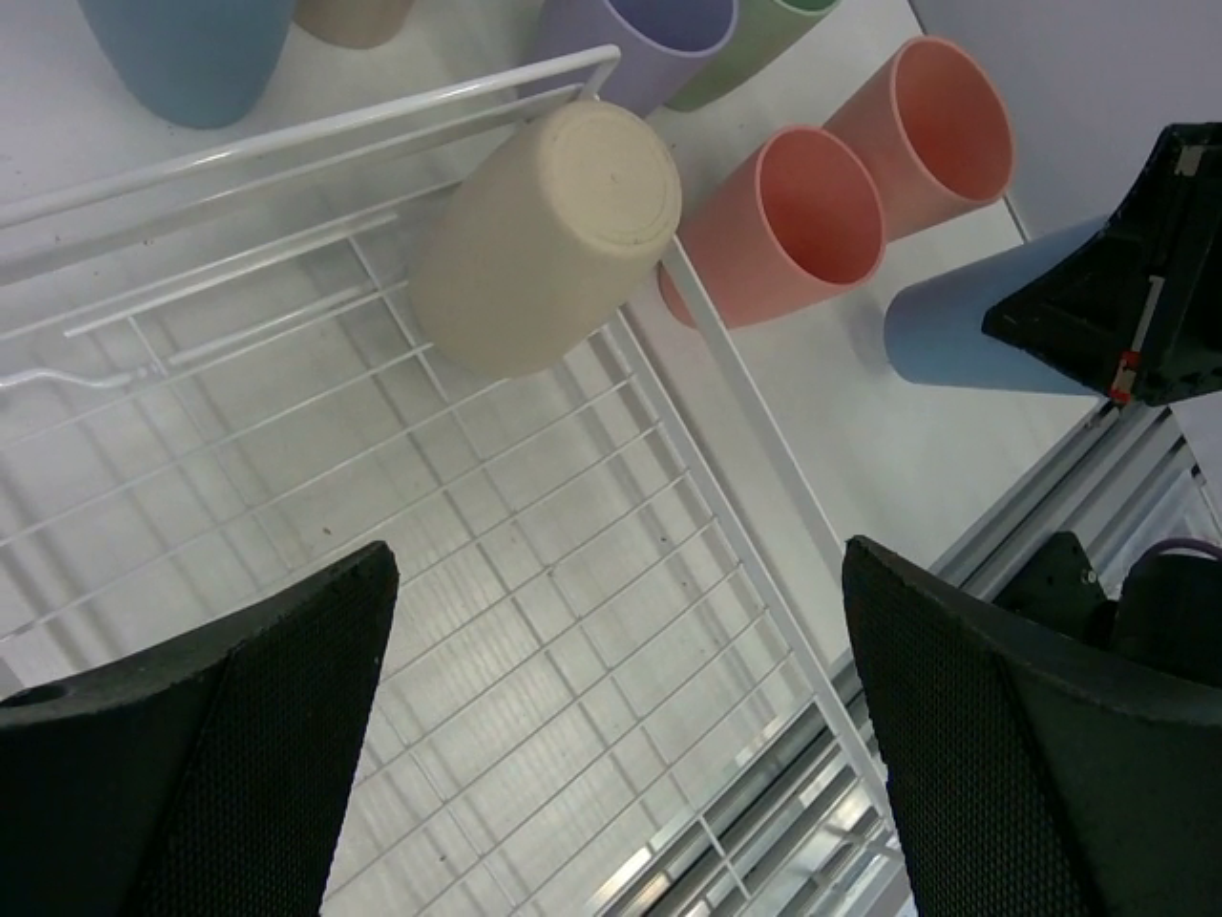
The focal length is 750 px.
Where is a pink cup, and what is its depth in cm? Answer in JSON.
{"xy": [812, 228], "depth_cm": 38.6}
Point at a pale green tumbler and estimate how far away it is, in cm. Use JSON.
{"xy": [757, 29], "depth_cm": 36.2}
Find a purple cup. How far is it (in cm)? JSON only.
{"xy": [701, 29], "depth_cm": 34.6}
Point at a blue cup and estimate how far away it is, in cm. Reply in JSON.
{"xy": [197, 58], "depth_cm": 26.2}
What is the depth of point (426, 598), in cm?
33.1
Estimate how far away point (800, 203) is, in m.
0.383
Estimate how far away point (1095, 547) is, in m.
0.568
